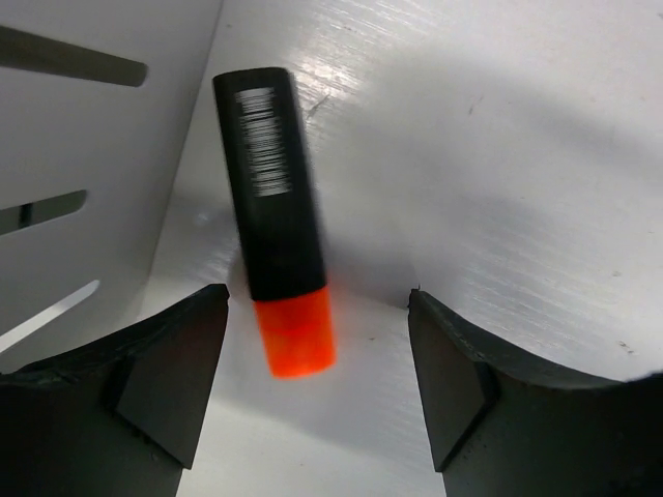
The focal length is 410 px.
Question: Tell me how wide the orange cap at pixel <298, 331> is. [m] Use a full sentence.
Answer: For the orange cap at pixel <298, 331>, the width is 0.026 m.

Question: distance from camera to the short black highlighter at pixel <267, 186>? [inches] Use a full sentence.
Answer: Along the camera's viewing axis, the short black highlighter at pixel <267, 186> is 5.1 in out.

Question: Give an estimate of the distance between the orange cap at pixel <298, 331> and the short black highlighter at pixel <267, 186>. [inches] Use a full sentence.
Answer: The vector from the orange cap at pixel <298, 331> to the short black highlighter at pixel <267, 186> has a length of 2.0 in.

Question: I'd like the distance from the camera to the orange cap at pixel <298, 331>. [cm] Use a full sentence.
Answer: The orange cap at pixel <298, 331> is at a depth of 14.3 cm.

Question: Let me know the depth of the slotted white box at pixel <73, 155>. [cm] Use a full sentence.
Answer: The depth of the slotted white box at pixel <73, 155> is 8.8 cm.

